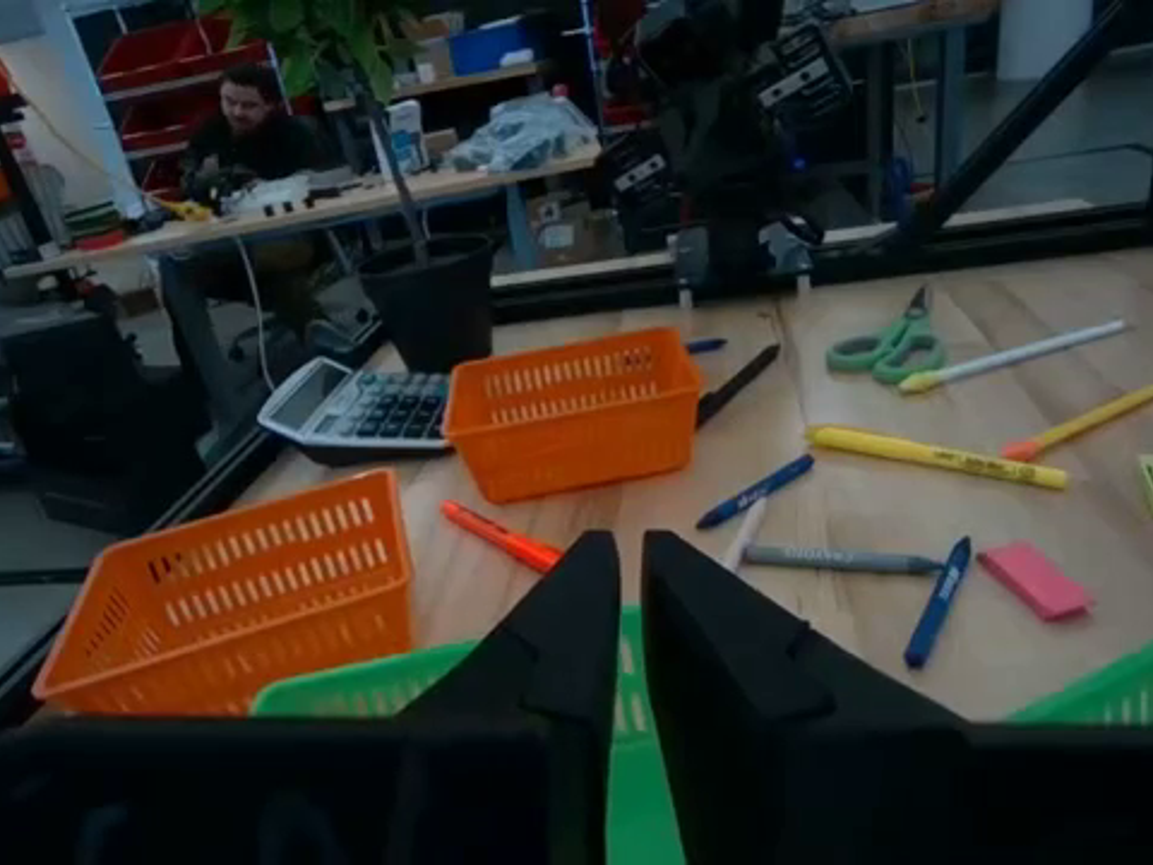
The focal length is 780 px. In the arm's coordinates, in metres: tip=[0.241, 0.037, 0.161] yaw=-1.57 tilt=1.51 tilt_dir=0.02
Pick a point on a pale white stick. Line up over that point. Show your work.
Pale white stick: at (760, 508)
Going straight down, the gripper lands: below the image
Error right in the image ≈ 0.064 m
Error up in the image ≈ 0.278 m
Image right, in the arm's axes = (cos(yaw), sin(yaw)) = (cos(-1.57), sin(-1.57)) = (0.001, -1.000)
Image up, in the arm's axes = (-sin(yaw), cos(yaw)) = (1.000, 0.001)
Move = error right × image right + error up × image up = 0.064 × (0.001, -1.000) + 0.278 × (1.000, 0.001) = (0.278, -0.064) m
Goal = tip + move = (0.241, 0.037) + (0.278, -0.064) = (0.519, -0.027) m
Length of the move = √(0.278² + (-0.064)²) = 0.285 m
Lined up to begin with (within 0.02 m)? 0.285 ≥ 0.02, so no
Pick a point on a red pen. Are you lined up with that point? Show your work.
Red pen: at (529, 551)
Going straight down, the gripper lands: below the image
Error right in the image ≈ -0.062 m
Error up in the image ≈ 0.266 m
Image right, in the arm's axes = (cos(yaw), sin(yaw)) = (cos(-1.57), sin(-1.57)) = (0.001, -1.000)
Image up, in the arm's axes = (-sin(yaw), cos(yaw)) = (1.000, 0.001)
Move = error right × image right + error up × image up = -0.062 × (0.001, -1.000) + 0.266 × (1.000, 0.001) = (0.266, 0.062) m
Goal = tip + move = (0.241, 0.037) + (0.266, 0.062) = (0.507, 0.099) m
Length of the move = √(0.266² + 0.062²) = 0.273 m
Lined up (within 0.02 m)? 0.273 ≥ 0.02, so no
